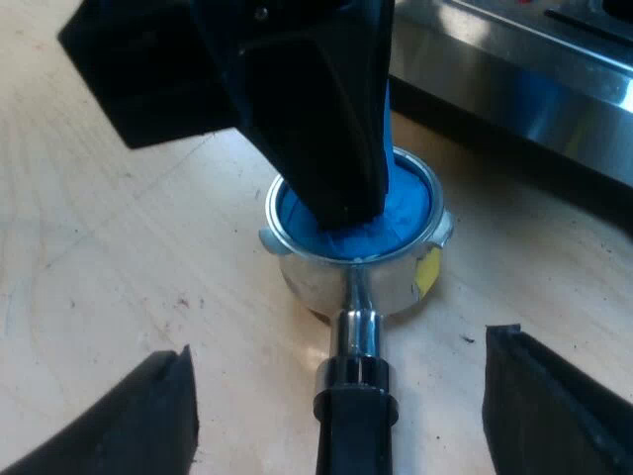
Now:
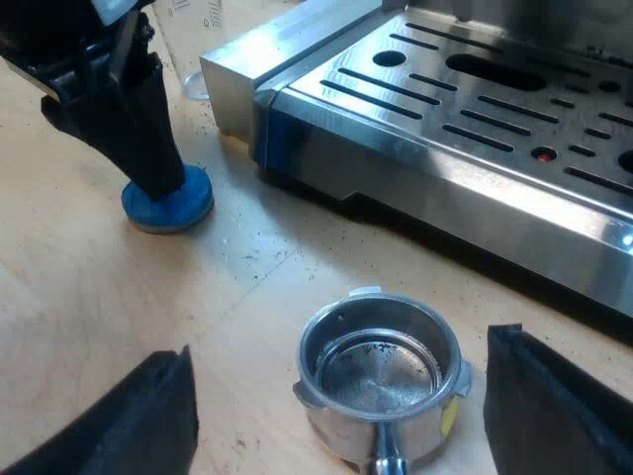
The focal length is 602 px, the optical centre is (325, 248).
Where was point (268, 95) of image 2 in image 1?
out of view
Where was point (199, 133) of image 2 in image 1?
out of view
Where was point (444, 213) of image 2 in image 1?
[411, 63]
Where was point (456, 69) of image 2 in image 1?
out of view
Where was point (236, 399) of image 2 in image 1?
[179, 259]
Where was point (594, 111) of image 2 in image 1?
out of view
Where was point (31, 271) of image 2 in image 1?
out of view
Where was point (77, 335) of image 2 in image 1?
[0, 192]
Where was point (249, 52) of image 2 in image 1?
out of view
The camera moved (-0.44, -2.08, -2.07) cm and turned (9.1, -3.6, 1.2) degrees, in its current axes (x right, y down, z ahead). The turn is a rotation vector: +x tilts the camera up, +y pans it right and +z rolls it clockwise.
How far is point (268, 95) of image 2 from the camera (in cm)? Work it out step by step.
In image 1: out of view, so can't triangulate
Depth by eye ~ 33.2 cm
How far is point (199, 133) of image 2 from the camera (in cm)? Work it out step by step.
In image 1: out of view, so can't triangulate
Depth by eye ~ 41.3 cm
